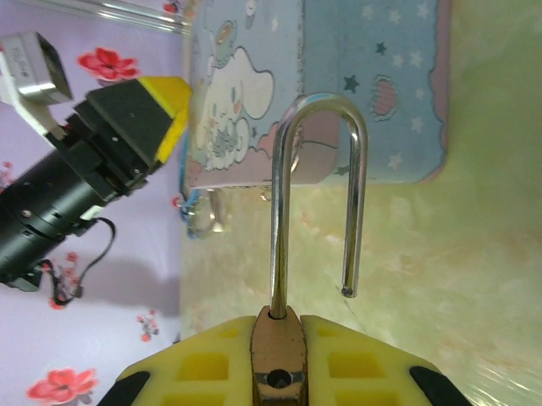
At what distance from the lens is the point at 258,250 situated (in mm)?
318

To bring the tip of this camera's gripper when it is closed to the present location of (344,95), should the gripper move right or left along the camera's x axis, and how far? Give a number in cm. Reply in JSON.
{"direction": "right", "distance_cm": 2.3}

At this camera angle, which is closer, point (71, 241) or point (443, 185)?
point (443, 185)

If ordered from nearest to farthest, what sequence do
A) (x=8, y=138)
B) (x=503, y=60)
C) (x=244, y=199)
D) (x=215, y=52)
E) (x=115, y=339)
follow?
(x=503, y=60)
(x=215, y=52)
(x=244, y=199)
(x=8, y=138)
(x=115, y=339)

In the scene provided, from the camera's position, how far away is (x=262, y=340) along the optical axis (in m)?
0.075

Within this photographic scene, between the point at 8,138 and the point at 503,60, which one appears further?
the point at 8,138

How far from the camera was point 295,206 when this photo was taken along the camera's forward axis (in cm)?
25.6

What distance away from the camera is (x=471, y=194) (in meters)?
0.130

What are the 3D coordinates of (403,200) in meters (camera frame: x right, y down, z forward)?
(0.063, -0.002, 0.161)

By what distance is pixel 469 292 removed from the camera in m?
0.130

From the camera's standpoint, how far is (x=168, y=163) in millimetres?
755

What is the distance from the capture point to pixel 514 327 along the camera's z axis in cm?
11.5

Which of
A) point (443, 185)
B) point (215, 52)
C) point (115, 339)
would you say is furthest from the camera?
point (115, 339)

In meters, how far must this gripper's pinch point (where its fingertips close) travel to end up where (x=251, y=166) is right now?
0.072

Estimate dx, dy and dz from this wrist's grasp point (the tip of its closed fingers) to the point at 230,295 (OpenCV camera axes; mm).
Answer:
(-52, 73, 300)

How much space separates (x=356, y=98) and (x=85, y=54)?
2.494ft

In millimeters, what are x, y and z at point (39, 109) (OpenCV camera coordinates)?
(-168, -68, 234)

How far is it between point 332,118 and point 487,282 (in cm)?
8.6

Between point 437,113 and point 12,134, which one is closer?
point 437,113

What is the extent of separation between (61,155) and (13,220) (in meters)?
0.064

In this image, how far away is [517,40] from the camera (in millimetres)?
115

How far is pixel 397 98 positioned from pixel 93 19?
791 mm

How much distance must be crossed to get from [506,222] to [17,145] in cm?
78.9

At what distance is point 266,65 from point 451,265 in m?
0.112

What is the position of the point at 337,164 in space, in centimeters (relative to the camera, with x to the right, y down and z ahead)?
(2.2, -1.4, 11.4)

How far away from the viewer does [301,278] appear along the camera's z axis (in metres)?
0.247

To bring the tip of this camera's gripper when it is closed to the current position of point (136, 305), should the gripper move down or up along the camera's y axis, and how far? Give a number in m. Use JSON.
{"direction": "down", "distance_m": 0.188}
